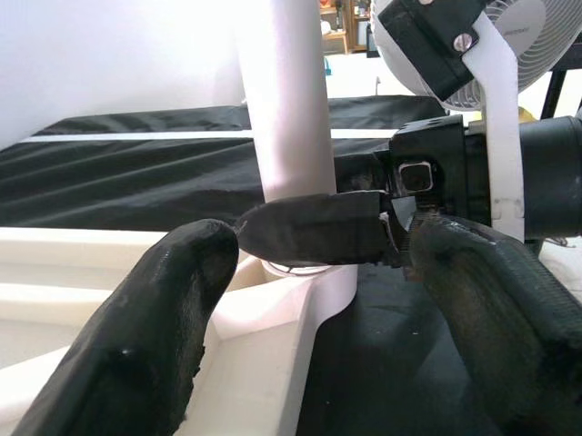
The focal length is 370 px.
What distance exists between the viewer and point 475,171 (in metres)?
0.124

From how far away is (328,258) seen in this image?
0.129 metres

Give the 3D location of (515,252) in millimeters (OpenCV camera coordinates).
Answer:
(41, 7, 67)

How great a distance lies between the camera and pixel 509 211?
4.65 inches

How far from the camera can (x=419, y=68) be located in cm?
11.4

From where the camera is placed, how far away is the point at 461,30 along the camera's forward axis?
10.4cm

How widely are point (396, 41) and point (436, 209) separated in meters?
0.060

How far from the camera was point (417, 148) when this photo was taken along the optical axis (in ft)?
0.439

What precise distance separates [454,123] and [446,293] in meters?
0.068

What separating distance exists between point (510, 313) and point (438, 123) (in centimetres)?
8.7

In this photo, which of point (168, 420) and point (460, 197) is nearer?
point (168, 420)

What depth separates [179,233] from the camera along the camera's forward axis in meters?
0.083

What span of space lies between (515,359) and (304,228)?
7.8 cm

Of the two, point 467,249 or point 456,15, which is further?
point 456,15

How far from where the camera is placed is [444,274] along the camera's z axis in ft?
0.262

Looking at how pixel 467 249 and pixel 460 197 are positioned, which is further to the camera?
pixel 460 197

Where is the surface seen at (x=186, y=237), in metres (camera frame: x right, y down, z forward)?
(-0.023, 0.005, 0.081)
